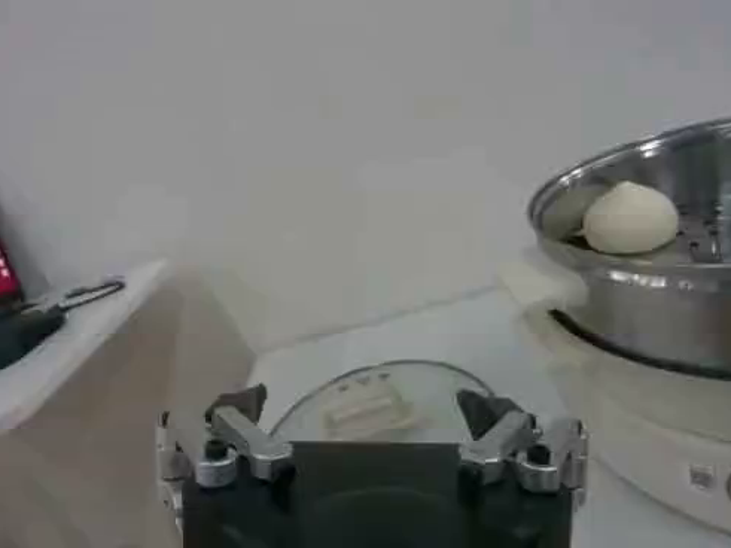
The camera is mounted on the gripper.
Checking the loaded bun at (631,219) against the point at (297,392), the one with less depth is the loaded bun at (631,219).
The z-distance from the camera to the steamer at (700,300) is 0.278 m.
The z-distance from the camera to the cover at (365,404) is 0.535 m.
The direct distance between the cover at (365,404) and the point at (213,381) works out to 0.436 m.
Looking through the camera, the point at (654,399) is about 0.343 m away.
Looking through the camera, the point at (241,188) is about 0.733 m away.
